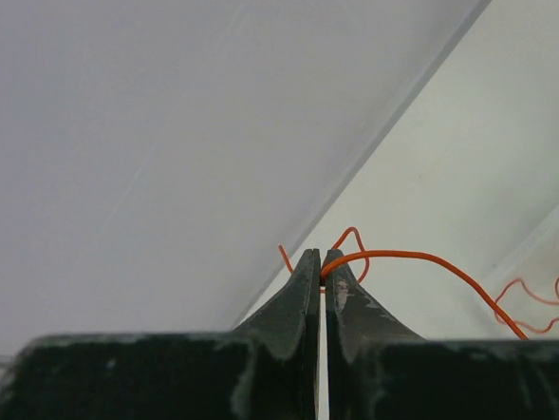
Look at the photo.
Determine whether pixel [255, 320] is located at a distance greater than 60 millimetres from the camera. Yes.
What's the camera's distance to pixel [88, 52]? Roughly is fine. Around 380 millimetres.
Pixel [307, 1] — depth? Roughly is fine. Depth: 422 millimetres.
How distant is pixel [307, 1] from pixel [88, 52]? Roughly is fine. Close to 216 millimetres.
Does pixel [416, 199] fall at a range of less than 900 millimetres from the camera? Yes.
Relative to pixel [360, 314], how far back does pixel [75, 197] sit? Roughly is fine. Pixel [75, 197] is 363 millimetres farther back.
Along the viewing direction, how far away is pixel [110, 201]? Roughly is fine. Around 465 millimetres.
